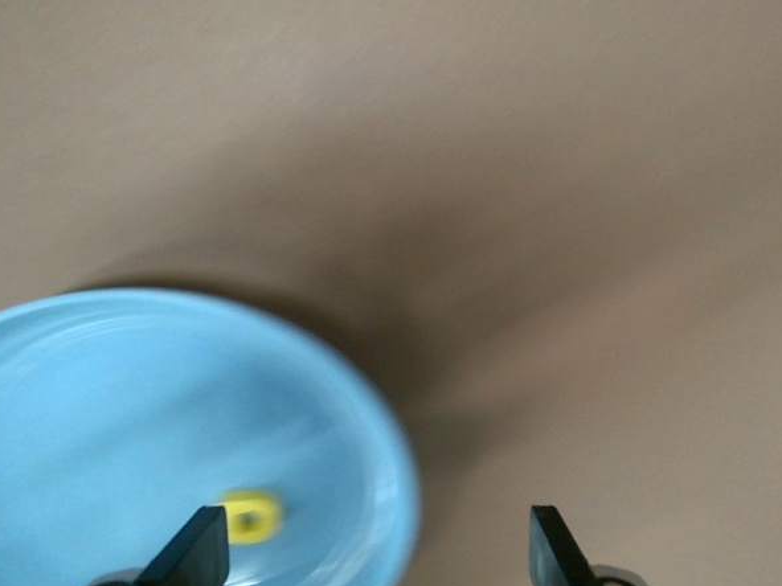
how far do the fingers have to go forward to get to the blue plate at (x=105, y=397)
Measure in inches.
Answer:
around 1.4 in
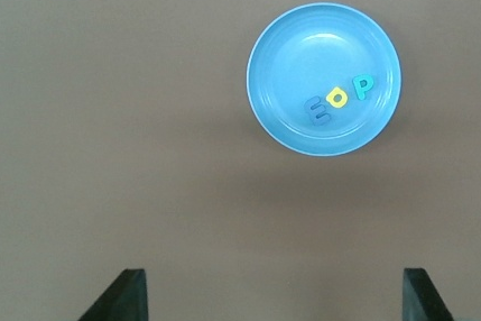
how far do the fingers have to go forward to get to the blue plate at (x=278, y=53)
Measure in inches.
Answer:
around 16.3 in
